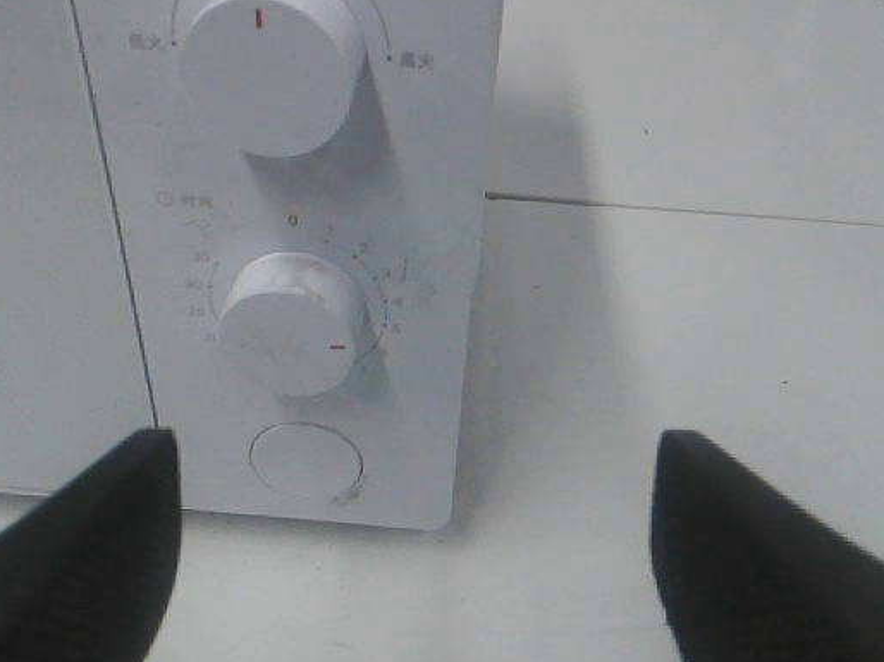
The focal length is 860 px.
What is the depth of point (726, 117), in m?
0.610
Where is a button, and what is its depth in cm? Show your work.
Location: (303, 459)
Edges: (251, 463), (362, 463)
Size in pixels = 362 − 251 = 111 px
Actual size ≈ 3.5 cm
Depth = focal length × actual size / size in pixels = 860 × 3.5 / 111 = 27.1 cm
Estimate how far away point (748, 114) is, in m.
0.614
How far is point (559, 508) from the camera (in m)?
0.318
